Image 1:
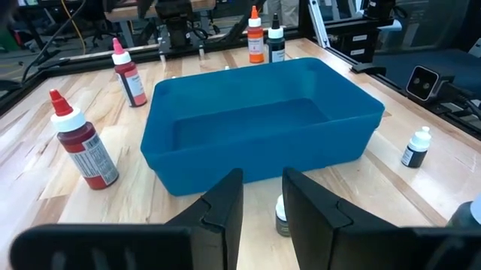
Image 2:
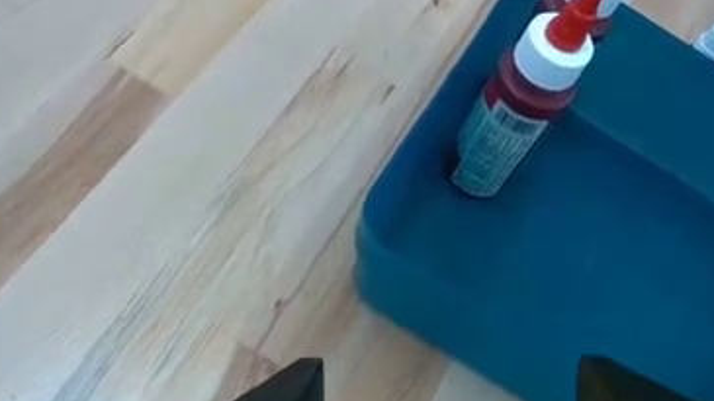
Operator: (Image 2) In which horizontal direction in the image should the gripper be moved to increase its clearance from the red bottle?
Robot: left
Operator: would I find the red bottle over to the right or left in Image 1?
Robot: left
